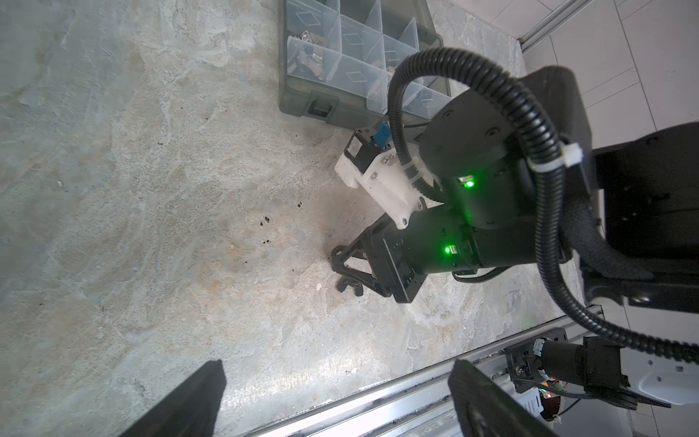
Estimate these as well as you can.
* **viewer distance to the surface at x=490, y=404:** 7.0 centimeters
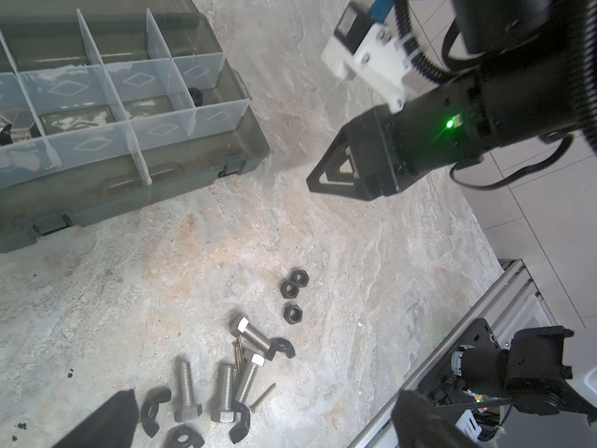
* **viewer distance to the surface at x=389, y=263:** 46.7 centimeters
